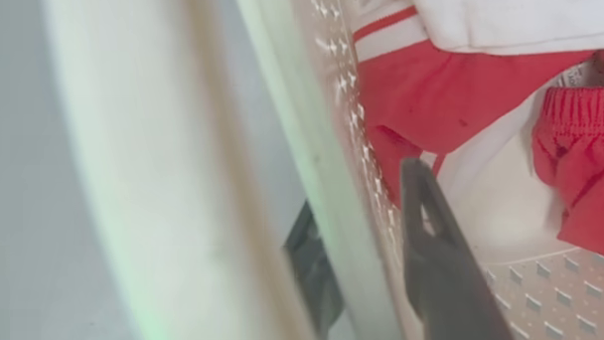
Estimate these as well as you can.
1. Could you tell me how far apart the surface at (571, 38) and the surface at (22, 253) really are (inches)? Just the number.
14.3
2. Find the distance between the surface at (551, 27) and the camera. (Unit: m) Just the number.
0.193
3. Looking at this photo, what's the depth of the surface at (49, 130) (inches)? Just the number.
13.8
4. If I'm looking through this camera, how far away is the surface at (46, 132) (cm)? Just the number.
35.1
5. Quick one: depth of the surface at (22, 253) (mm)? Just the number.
362
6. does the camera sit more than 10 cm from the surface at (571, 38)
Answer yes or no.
Yes
